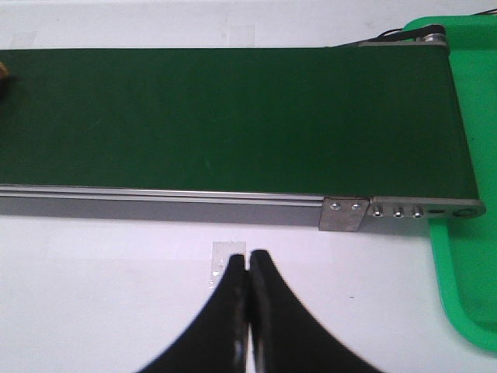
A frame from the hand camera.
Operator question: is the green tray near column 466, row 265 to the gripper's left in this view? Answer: nope
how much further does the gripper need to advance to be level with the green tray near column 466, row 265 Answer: 18 cm
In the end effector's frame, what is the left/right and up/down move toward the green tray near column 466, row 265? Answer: right 18 cm, down 11 cm
